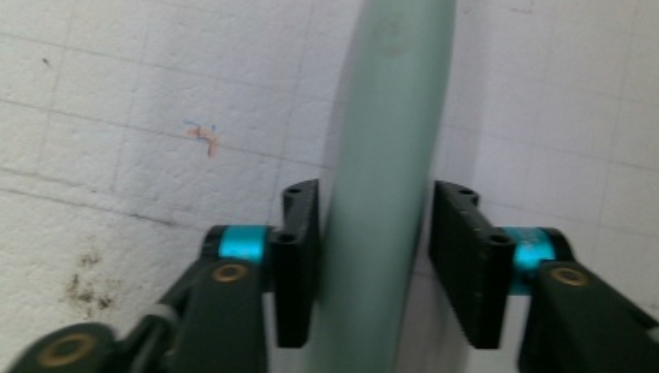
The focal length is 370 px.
Tell me the distance from the camera to the handle @ [389, 186]. Round it.
8 centimeters

I want to know how far the handle @ [389, 186] is from the surface at [279, 48]. Round it.
6 centimeters

is the surface at [279, 48] nearer to camera compared to the surface at [393, 217]
no

The surface at [160, 86] is how far from the camera? Round it.
12 centimeters

Give me the range from the camera to the surface at [197, 43]. Round it.
12 centimeters

What's the as-the-crow-flies distance from the surface at [100, 219] to the surface at [308, 107]? Round it.
7 centimeters

Check whether the distance from the camera to the surface at [100, 219] exceeds 20 centimeters.
no

